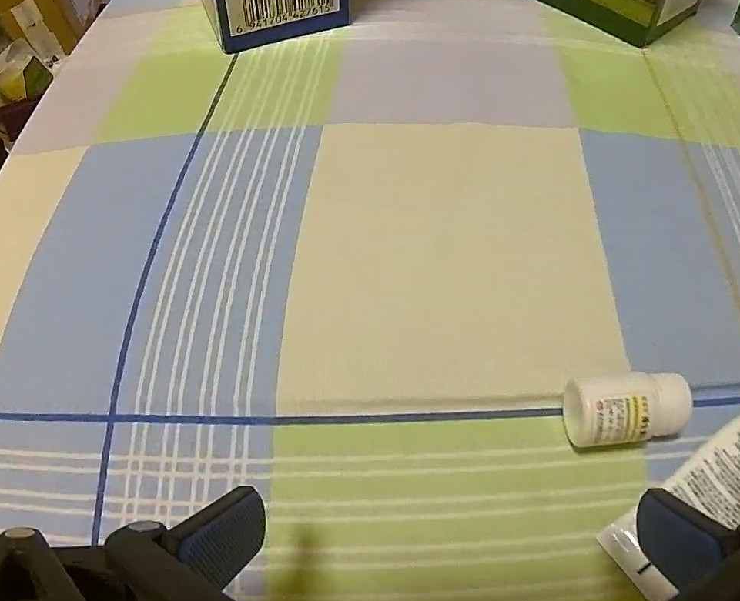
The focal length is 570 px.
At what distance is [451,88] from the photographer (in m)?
0.335

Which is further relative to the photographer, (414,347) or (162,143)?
(162,143)

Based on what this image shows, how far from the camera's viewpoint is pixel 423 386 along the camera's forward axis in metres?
0.227

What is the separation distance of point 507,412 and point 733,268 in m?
0.152

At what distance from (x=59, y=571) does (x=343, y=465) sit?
0.472 feet

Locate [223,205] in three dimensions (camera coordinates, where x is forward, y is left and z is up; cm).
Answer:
(28.5, 7.5, 4.9)

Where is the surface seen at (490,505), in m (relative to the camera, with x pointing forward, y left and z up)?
(0.198, -0.043, -0.075)

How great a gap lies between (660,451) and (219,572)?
0.583 ft

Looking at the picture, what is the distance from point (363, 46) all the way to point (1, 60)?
72.7 cm

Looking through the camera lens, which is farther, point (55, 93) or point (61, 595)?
point (55, 93)

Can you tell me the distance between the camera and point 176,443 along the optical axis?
217 mm

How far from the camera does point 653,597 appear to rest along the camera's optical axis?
0.170 meters

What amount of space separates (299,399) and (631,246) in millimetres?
175

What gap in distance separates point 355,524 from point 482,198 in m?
0.169

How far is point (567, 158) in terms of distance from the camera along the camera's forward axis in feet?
0.984

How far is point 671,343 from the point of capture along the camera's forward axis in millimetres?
233

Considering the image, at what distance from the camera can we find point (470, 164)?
296 mm

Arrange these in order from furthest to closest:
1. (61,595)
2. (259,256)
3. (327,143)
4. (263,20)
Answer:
(263,20), (327,143), (259,256), (61,595)

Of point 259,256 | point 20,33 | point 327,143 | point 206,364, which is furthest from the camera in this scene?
point 20,33

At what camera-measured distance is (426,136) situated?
1.014 ft

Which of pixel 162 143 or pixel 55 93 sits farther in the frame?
pixel 55 93

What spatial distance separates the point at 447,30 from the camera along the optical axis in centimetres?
37.7

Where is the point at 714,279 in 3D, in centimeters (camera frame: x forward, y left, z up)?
(25.2, -17.2, 1.4)
